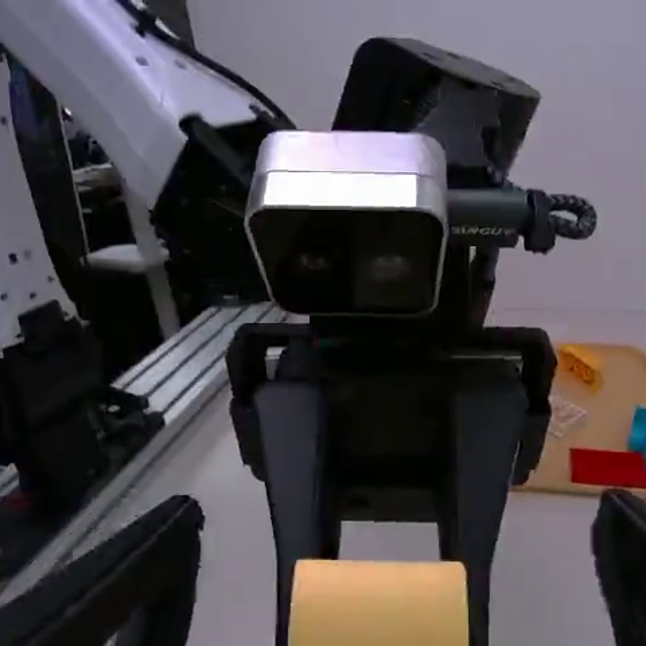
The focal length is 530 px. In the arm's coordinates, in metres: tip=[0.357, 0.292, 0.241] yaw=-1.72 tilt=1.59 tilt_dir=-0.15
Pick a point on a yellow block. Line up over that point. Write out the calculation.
Yellow block: pixel (380, 607)
Going straight down, the gripper lands at: (403, 555)
Error right in the picture ≈ -0.004 m
Error up in the picture ≈ -0.009 m
Picture right, in the arm's axes = (cos(yaw), sin(yaw)) = (cos(-1.72), sin(-1.72)) = (-0.149, -0.989)
Picture up, in the arm's axes = (-sin(yaw), cos(yaw)) = (0.989, -0.149)
Move = error right · picture right + error up · picture up = -0.004 · (-0.149, -0.989) + (-0.009) · (0.989, -0.149) = (-0.008, 0.005) m
Target = tip + move = (0.357, 0.292) + (-0.008, 0.005) = (0.349, 0.297) m
Length of the move = √((-0.008)² + 0.005²) = 0.009 m
Lined up before moving (within 0.02 m)? 0.009 < 0.02, so yes
